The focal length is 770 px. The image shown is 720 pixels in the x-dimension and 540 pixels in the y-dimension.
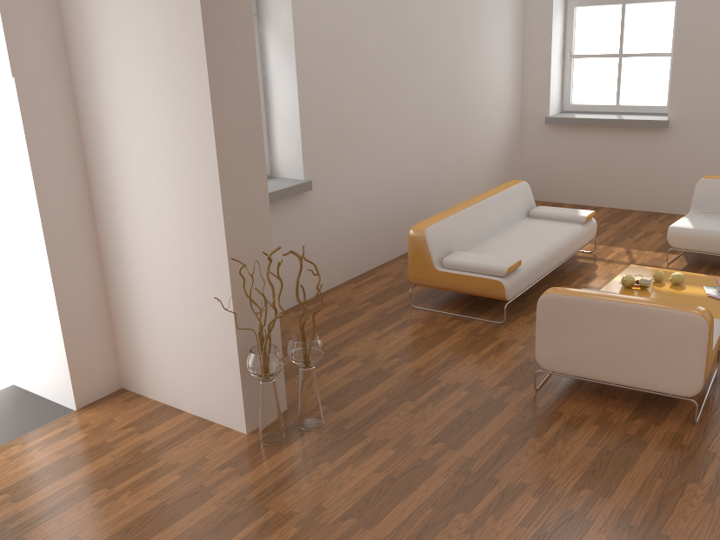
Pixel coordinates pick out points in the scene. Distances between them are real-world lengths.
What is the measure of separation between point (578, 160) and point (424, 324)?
410 centimetres

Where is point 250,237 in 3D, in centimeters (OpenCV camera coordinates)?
(-59, -17, 412)

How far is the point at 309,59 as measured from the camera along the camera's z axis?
5.99 m

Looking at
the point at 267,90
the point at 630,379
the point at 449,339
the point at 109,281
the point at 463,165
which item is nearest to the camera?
the point at 630,379

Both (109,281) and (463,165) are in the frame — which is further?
(463,165)

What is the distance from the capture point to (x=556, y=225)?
6.88m

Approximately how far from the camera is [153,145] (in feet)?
13.5

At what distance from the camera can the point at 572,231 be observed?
6720mm

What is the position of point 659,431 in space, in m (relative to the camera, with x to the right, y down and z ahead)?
(1.61, 0.87, 4.17)

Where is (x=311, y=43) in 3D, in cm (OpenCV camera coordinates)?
(-37, -174, 599)

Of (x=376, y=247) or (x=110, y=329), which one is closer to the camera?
(x=110, y=329)

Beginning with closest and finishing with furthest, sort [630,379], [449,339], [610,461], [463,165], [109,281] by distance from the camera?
[610,461], [630,379], [109,281], [449,339], [463,165]

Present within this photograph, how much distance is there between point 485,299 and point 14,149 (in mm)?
3639

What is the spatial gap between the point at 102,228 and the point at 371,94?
2974 mm

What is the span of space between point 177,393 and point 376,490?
59.0 inches

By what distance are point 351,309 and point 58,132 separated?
8.77 ft

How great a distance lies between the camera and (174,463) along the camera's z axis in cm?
406

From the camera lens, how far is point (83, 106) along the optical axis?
4.37m

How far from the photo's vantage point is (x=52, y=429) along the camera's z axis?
4474mm

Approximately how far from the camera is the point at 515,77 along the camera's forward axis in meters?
8.92

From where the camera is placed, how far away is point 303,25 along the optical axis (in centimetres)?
588

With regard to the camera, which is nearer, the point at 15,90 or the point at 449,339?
the point at 15,90

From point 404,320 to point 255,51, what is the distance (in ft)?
8.46
